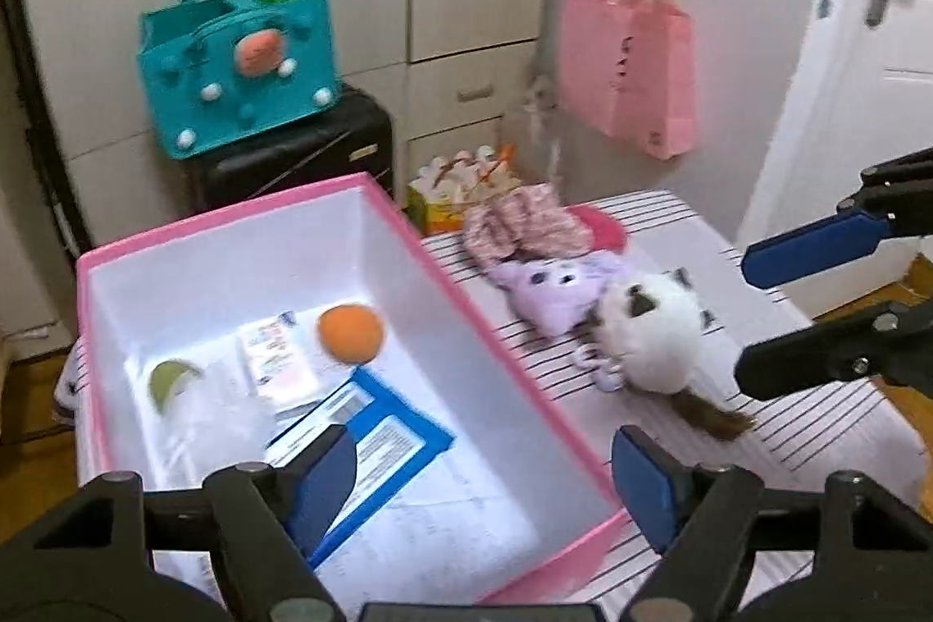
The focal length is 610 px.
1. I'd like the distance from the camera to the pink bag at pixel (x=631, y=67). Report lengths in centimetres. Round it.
101 cm.
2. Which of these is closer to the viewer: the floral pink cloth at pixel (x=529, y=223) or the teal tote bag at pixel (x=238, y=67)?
The floral pink cloth, by the look of it.
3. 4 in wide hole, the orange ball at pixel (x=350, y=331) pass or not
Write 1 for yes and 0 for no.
1
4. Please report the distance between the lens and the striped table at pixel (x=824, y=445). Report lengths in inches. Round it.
Roughly 15 in.
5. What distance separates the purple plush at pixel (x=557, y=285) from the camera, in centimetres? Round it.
It's 44 cm away.
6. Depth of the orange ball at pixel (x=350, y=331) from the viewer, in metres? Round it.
The camera is 0.40 m from the orange ball at pixel (x=350, y=331).
